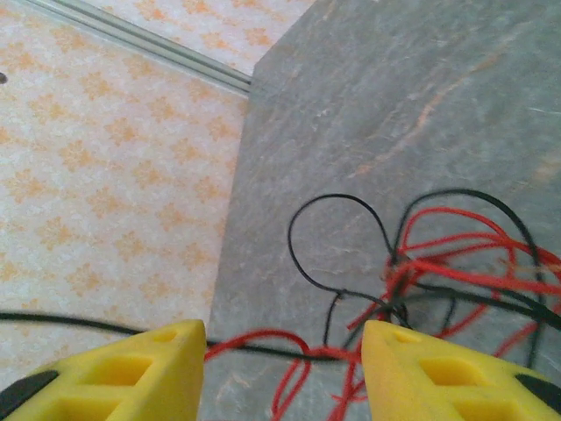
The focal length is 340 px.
Measured from the camera, point (144, 268) is 660 millimeters away.
Out of point (214, 103) and point (470, 167), closest to the camera is point (470, 167).
The camera is separated from point (266, 82) by 642 millimeters.
The depth at point (388, 389) is 72 millimeters.
As the crow flies, point (144, 268) to point (266, 82) is 426 millimeters.
Looking through the camera, point (252, 73) is about 729 millimeters away.
Point (448, 123) sits 271 millimeters from the camera.
